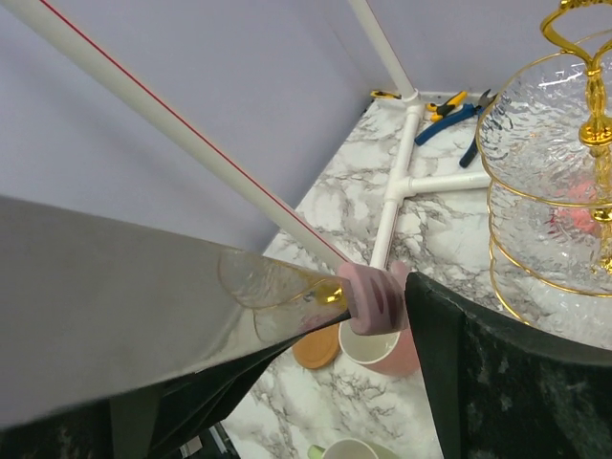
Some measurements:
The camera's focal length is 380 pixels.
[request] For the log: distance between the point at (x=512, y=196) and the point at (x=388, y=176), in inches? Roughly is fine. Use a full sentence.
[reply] In the real scene, the point at (x=512, y=196) and the point at (x=388, y=176) are separated by 12 inches, point to point.
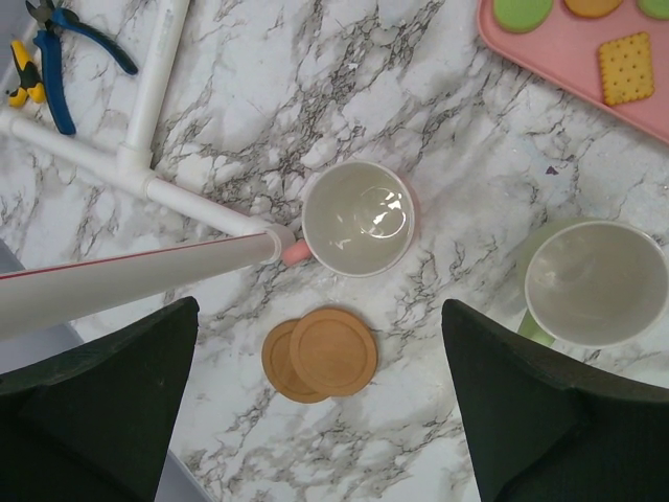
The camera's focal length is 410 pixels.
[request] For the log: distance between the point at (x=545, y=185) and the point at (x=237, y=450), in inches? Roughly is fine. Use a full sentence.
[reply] In the real scene, the point at (x=545, y=185) and the point at (x=237, y=450) are separated by 17 inches, point to point.
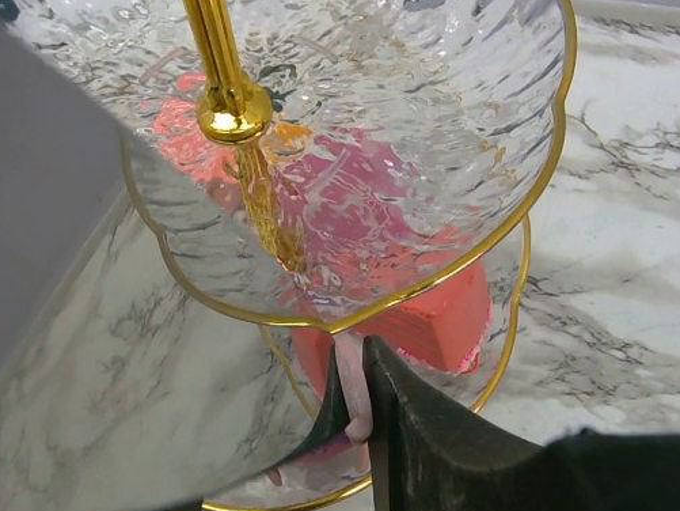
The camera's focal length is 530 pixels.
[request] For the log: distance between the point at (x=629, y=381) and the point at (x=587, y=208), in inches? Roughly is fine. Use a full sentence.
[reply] In the real scene, the point at (x=629, y=381) and the point at (x=587, y=208) are separated by 4 inches, point to point.
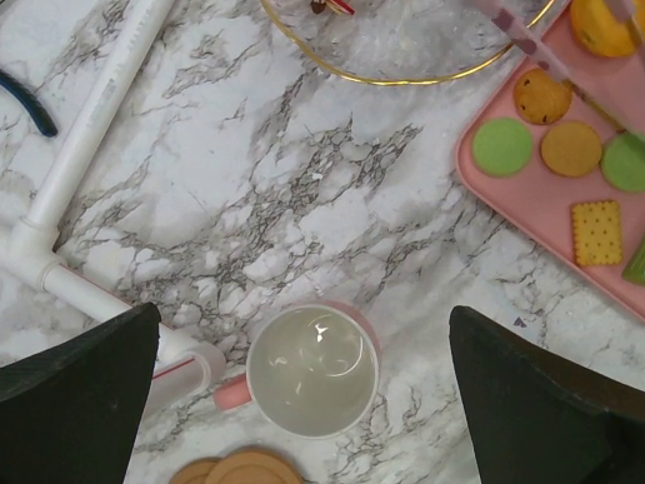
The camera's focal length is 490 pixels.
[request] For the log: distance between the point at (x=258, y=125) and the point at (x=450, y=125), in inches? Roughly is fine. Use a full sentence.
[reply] In the real scene, the point at (x=258, y=125) and the point at (x=450, y=125) are separated by 6 inches, point to point.
